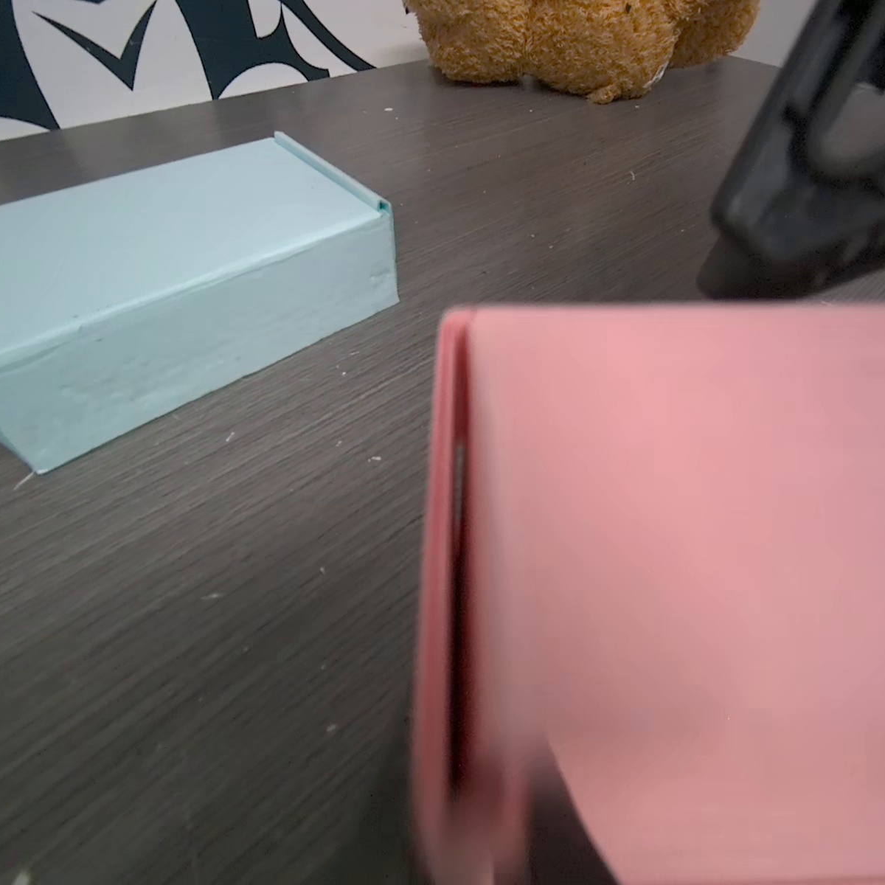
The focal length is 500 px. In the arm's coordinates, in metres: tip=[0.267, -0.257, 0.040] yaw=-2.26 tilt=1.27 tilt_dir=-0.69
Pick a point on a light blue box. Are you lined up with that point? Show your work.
Light blue box: pixel (105, 296)
Spot straight below the gripper: (454, 756)
Gap right in the image ≈ -0.113 m
Gap up in the image ≈ 0.110 m
Image right, in the arm's axes = (cos(yaw), sin(yaw)) = (cos(-2.26), sin(-2.26)) = (-0.636, -0.772)
Image up, in the arm's axes = (-sin(yaw), cos(yaw)) = (0.772, -0.636)
Move = gap right × image right + gap up × image up = -0.113 × (-0.636, -0.772) + 0.110 × (0.772, -0.636) = (0.157, 0.017) m
Goal = tip + move = (0.267, -0.257) + (0.157, 0.017) = (0.424, -0.240) m
Distance to move = √(0.157² + 0.017²) = 0.158 m
Lined up (within 0.02 m)? 0.158 ≥ 0.02, so no
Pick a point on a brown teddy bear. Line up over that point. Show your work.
Brown teddy bear: pixel (597, 47)
Spot straight below the gripper: (454, 756)
Gap right in the image ≈ 0.111 m
Gap up in the image ≈ 0.432 m
Image right, in the arm's axes = (cos(yaw), sin(yaw)) = (cos(-2.26), sin(-2.26)) = (-0.636, -0.772)
Image up, in the arm's axes = (-sin(yaw), cos(yaw)) = (0.772, -0.636)
Move = gap right × image right + gap up × image up = 0.111 × (-0.636, -0.772) + 0.432 × (0.772, -0.636) = (0.263, -0.360) m
Goal = tip + move = (0.267, -0.257) + (0.263, -0.360) = (0.530, -0.617) m
Distance to move = √(0.263² + (-0.360)²) = 0.446 m
Lined up before moving (within 0.02 m)? 0.446 ≥ 0.02, so no
